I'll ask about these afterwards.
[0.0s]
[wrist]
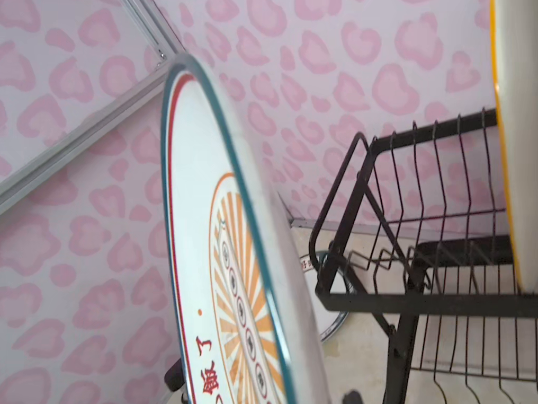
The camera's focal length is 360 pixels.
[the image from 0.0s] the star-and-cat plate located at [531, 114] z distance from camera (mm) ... 130
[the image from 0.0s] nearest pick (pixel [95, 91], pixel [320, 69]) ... pixel [320, 69]
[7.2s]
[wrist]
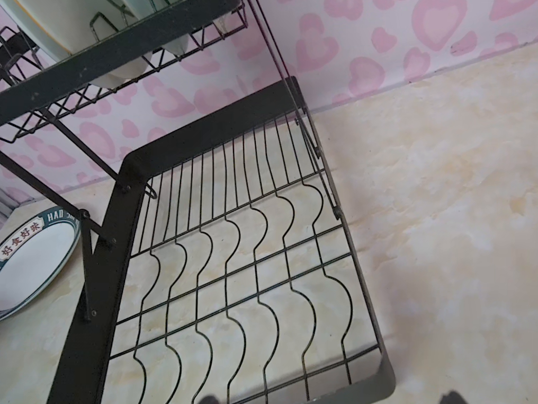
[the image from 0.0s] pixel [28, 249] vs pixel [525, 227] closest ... pixel [525, 227]
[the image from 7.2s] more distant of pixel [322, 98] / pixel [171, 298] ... pixel [322, 98]
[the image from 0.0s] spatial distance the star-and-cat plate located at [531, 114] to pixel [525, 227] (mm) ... 47
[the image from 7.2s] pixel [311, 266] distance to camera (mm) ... 355
